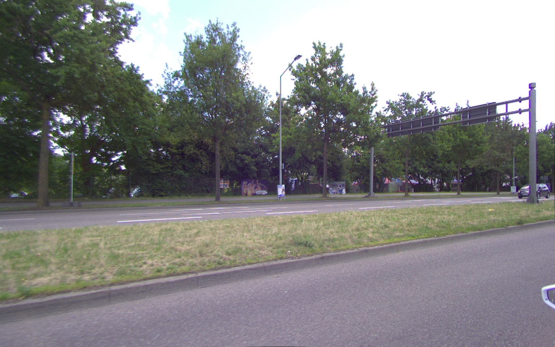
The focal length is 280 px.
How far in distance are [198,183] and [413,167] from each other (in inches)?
1476

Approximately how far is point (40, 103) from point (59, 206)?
7.40 metres

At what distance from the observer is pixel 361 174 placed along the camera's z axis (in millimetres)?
43669

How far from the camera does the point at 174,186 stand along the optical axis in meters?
24.6

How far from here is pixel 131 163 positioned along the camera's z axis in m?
23.9

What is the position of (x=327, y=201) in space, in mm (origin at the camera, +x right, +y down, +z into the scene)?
(3299, 1738, 19499)

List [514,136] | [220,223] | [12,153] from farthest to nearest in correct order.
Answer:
[514,136]
[12,153]
[220,223]

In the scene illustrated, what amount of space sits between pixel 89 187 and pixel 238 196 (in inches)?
424

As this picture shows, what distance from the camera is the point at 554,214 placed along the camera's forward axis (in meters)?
10.6

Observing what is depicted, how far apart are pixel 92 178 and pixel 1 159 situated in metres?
5.07

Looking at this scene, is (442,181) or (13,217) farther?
(442,181)

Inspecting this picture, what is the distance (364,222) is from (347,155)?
106 feet

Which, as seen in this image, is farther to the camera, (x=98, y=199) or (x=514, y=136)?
(x=514, y=136)

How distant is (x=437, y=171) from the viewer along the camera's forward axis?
4788 cm

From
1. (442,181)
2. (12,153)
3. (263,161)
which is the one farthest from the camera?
(442,181)

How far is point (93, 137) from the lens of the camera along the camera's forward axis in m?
19.9

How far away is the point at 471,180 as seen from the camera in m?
60.3

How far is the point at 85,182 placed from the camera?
2226 centimetres

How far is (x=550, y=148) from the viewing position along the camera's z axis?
43186 mm

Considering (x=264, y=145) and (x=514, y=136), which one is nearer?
(x=264, y=145)

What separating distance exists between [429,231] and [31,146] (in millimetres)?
22535

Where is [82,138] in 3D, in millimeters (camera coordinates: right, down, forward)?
(-15372, -2809, 22153)

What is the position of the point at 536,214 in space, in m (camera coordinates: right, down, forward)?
(8.84, 1.30, 9.81)
